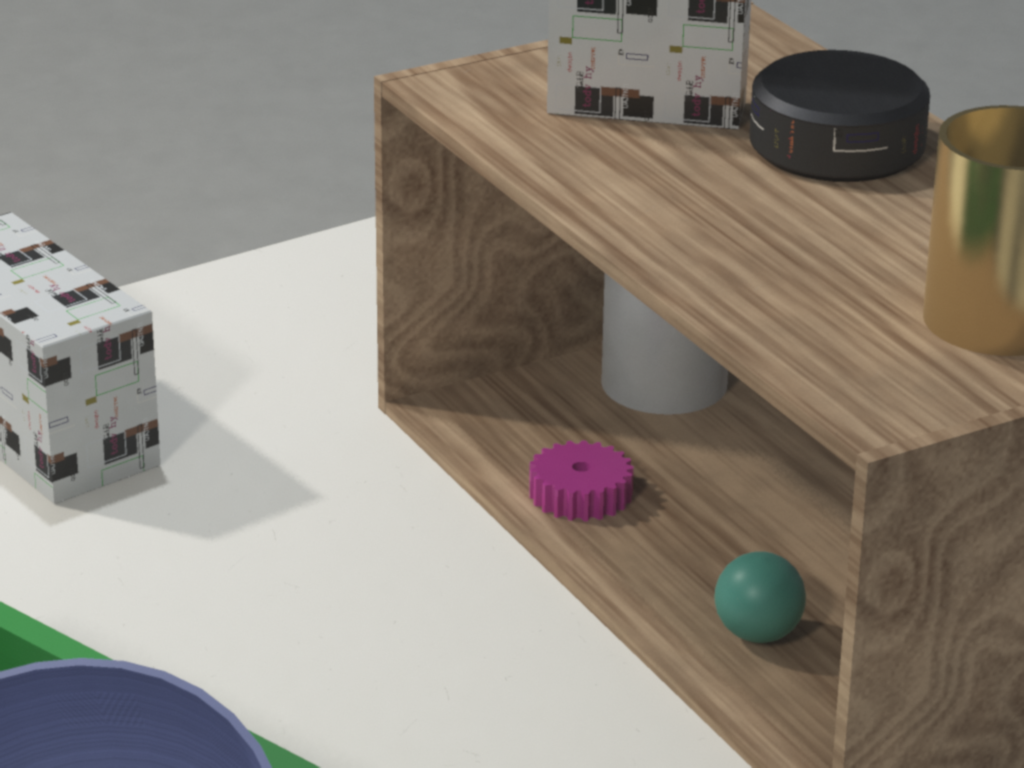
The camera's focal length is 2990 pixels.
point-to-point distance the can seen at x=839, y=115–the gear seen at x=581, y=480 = 0.23 metres
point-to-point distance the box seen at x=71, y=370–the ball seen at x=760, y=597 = 0.37 metres
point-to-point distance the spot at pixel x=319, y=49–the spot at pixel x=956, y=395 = 3.11 metres
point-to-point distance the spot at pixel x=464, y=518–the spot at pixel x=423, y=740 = 0.19 metres
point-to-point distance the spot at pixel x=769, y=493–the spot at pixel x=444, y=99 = 0.26 metres
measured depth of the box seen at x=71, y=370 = 1.49 metres
